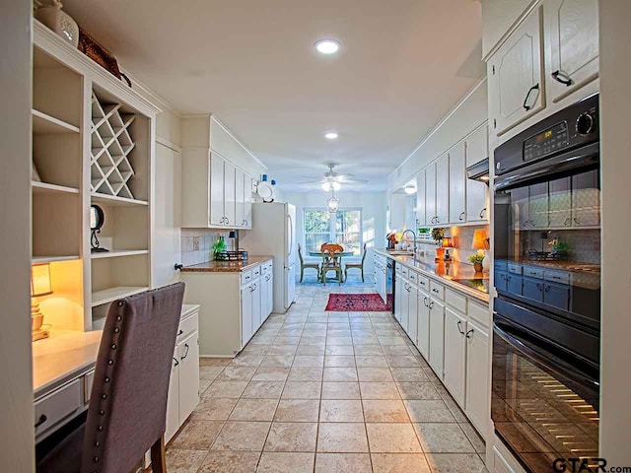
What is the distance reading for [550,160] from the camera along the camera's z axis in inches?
49.9

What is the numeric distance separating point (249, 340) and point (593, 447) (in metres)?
3.54

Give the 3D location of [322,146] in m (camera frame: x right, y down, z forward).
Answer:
(0.10, -1.27, 4.97)

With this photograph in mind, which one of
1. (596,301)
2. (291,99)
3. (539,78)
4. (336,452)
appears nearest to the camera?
(596,301)

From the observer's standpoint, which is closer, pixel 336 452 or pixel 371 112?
pixel 336 452

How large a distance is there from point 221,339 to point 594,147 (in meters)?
3.43

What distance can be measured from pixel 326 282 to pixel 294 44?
6.89 m

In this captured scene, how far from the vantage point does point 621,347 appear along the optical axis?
86 centimetres

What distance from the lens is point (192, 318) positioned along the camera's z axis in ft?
7.82

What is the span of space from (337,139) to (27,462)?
4314mm

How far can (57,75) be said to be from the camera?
171cm

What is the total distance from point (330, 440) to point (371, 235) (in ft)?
26.7

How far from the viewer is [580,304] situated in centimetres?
112

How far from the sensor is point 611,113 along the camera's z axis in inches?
34.2

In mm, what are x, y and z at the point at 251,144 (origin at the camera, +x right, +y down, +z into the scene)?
(-889, -1288, 4922)

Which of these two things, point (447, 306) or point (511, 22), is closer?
point (511, 22)

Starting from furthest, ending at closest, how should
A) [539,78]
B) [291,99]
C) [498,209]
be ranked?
[291,99] → [498,209] → [539,78]

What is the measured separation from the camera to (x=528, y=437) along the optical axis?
1.46m

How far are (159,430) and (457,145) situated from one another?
3316 mm

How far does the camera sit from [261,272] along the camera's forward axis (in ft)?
15.2

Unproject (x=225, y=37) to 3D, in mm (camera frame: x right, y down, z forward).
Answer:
(-563, -1239, 2197)

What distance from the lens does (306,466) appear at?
6.29 ft
